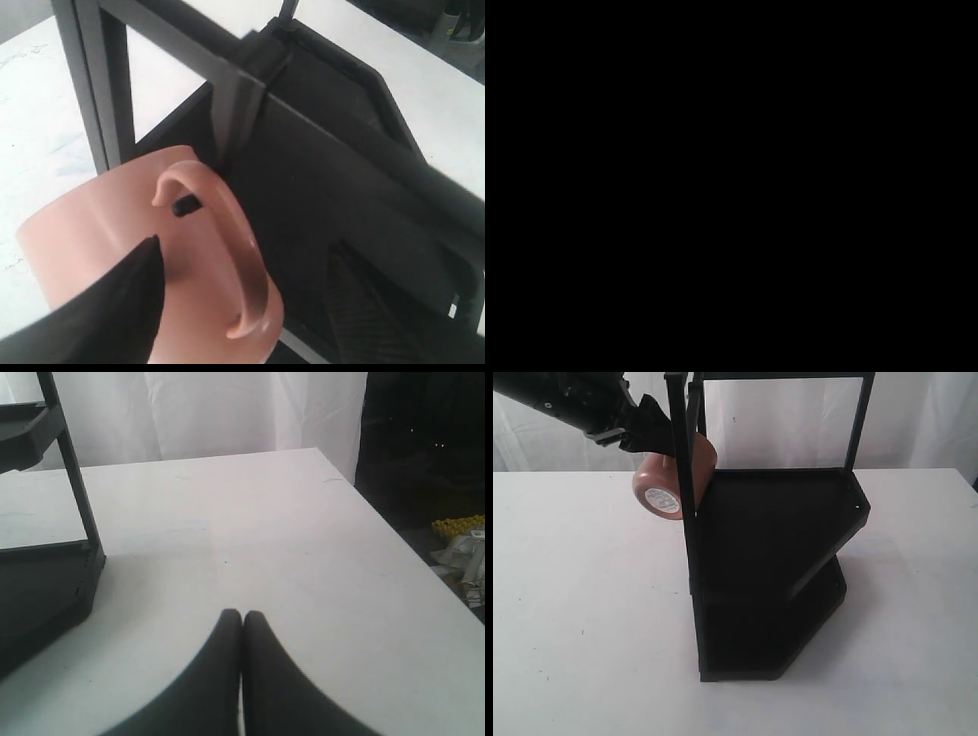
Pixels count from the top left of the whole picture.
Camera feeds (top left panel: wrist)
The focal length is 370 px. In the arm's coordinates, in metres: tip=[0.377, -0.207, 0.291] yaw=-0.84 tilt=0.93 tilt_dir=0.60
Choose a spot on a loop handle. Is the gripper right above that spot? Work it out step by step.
Loop handle: at (239, 251)
Where the gripper would land: (246, 264)
Offset right in the picture: about -0.003 m
Offset up in the picture: about 0.001 m
Picture right, in the arm's axes = (cos(yaw), sin(yaw)) = (cos(-0.84), sin(-0.84)) = (0.667, -0.745)
Picture up, in the arm's axes = (-sin(yaw), cos(yaw)) = (0.745, 0.667)
Move = offset right * picture right + offset up * picture up = -0.003 * (0.667, -0.745) + 0.001 * (0.745, 0.667) = (-0.001, 0.003) m
Target = tip + move = (0.377, -0.207) + (-0.001, 0.003) = (0.376, -0.204) m
Distance to move = sqrt((-0.001)^2 + 0.003^2) = 0.003 m
Lined up (within 0.02 m)? 0.003 < 0.02, so yes
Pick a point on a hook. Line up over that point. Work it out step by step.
Hook: at (186, 206)
Where the gripper would land: (246, 264)
Offset right in the picture: about -0.021 m
Offset up in the picture: about 0.014 m
Picture right, in the arm's axes = (cos(yaw), sin(yaw)) = (cos(-0.84), sin(-0.84)) = (0.667, -0.745)
Picture up, in the arm's axes = (-sin(yaw), cos(yaw)) = (0.745, 0.667)
Move = offset right * picture right + offset up * picture up = -0.021 * (0.667, -0.745) + 0.014 * (0.745, 0.667) = (-0.004, 0.025) m
Target = tip + move = (0.377, -0.207) + (-0.004, 0.025) = (0.373, -0.182) m
Distance to move = sqrt((-0.004)^2 + 0.025^2) = 0.025 m
Lined up before the move (within 0.02 m)? 0.025 >= 0.02, so no
